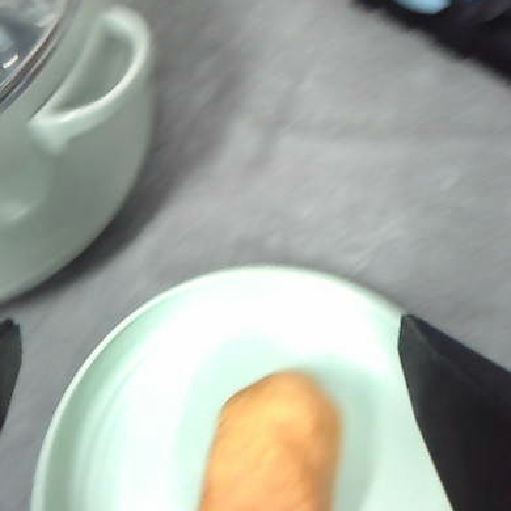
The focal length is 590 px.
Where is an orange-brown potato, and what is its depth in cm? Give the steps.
Pixel: (273, 457)
Edge pixels: (214, 441), (338, 441)
Span in pixels = 338 - 214 = 124 px
Physical span ~ 5.1 cm
Depth = focal length * physical span / span in pixels = 590 * 5.1 / 124 = 24.3 cm
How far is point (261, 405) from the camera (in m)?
0.241
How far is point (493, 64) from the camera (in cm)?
36.7
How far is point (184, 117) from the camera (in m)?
0.401
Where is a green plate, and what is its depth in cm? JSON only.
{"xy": [127, 442], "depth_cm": 29.2}
